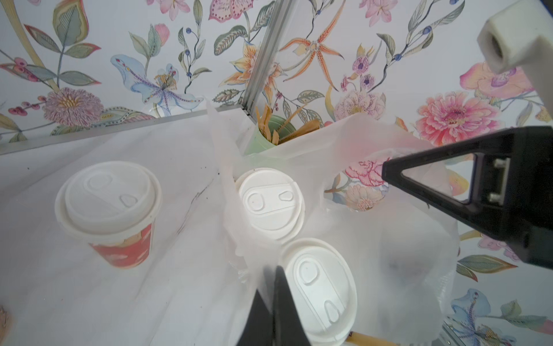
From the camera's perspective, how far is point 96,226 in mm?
180

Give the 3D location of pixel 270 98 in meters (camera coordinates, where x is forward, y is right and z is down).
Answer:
(0.658, -0.013, -0.222)

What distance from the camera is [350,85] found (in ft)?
1.61

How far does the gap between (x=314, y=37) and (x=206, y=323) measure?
2.080 feet

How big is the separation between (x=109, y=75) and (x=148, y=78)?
7.3 cm

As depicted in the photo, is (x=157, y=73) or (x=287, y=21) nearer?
(x=157, y=73)

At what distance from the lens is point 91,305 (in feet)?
0.89

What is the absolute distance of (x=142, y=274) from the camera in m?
0.31

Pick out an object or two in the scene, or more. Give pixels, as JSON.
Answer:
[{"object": "clear carrier bag", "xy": [389, 140]}]

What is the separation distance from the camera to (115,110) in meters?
0.45

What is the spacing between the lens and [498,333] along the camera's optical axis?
44.4 centimetres

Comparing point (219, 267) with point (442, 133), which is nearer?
point (219, 267)

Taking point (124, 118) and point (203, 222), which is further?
point (124, 118)

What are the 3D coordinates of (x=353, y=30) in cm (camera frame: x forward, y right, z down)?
(45.2, 18.7, -30.1)

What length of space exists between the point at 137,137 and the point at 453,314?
88.2 centimetres

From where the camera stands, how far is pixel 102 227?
181 millimetres

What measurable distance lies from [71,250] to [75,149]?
19.0cm

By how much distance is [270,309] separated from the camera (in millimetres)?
69
